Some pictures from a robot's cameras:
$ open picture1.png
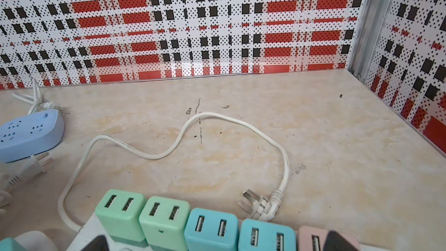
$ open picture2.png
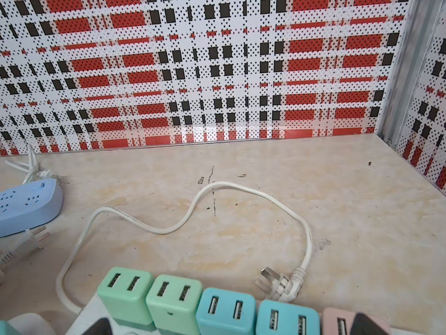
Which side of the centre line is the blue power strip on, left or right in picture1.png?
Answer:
left
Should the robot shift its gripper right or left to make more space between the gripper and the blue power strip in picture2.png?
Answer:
right
